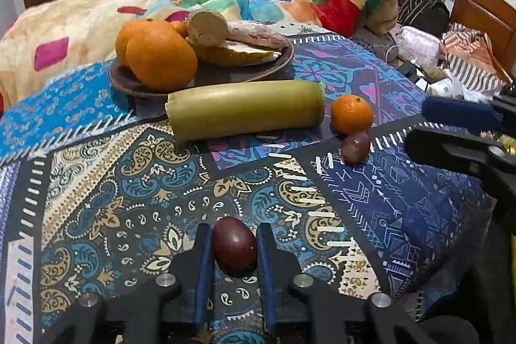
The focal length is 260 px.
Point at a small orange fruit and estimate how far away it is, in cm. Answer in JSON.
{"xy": [351, 115], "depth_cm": 16.5}
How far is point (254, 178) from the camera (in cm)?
15.5
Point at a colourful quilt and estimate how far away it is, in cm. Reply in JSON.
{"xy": [53, 38], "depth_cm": 42.7}
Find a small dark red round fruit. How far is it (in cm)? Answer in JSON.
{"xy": [234, 241], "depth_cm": 11.0}
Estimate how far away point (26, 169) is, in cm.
16.3
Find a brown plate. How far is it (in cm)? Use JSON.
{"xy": [208, 74], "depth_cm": 23.2}
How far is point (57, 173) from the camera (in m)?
0.16
